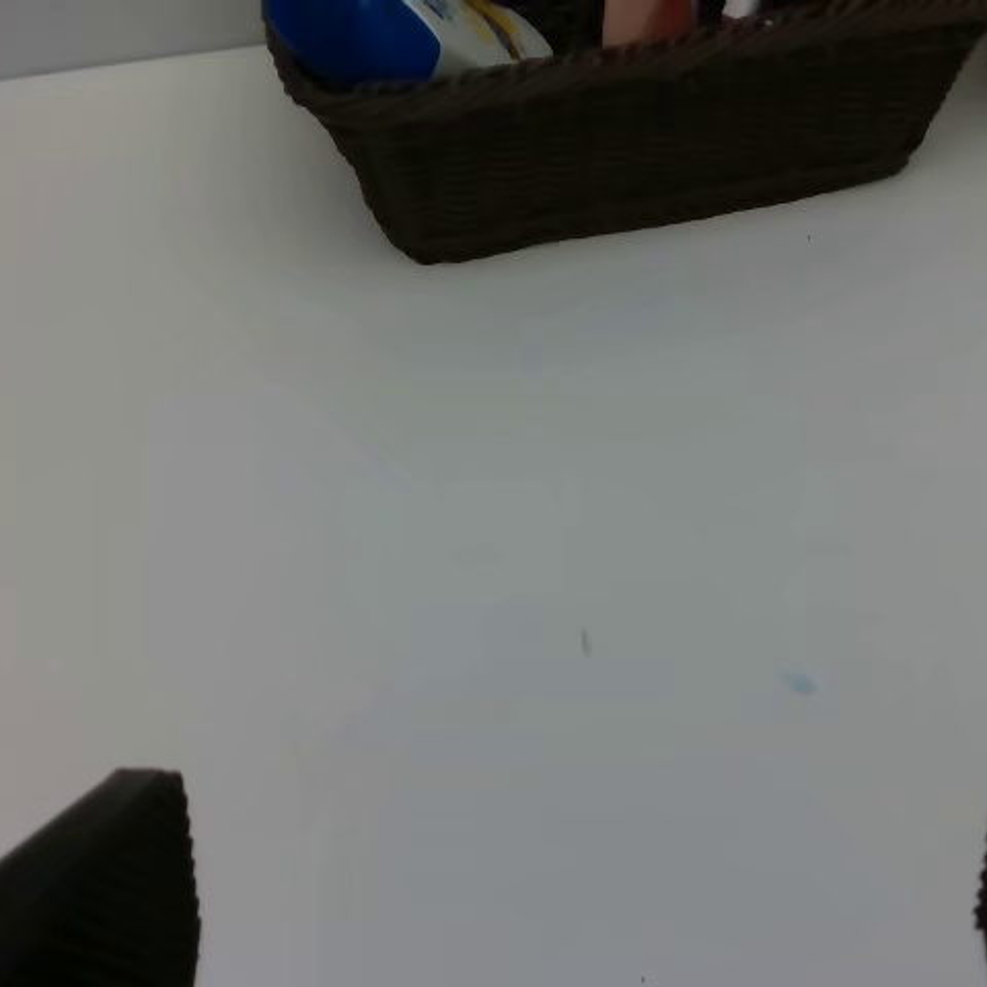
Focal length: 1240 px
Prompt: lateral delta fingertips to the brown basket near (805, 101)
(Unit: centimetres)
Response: 9.8cm right

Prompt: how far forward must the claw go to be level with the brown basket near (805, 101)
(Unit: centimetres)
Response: about 41.7cm

